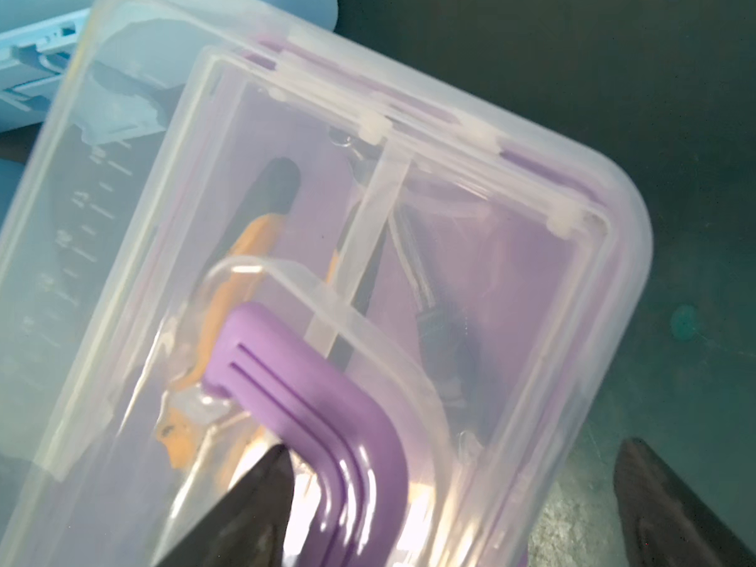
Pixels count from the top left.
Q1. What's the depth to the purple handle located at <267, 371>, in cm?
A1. 9.2 cm

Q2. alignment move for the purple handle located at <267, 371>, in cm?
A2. 3.8 cm to the left, then 2.1 cm up

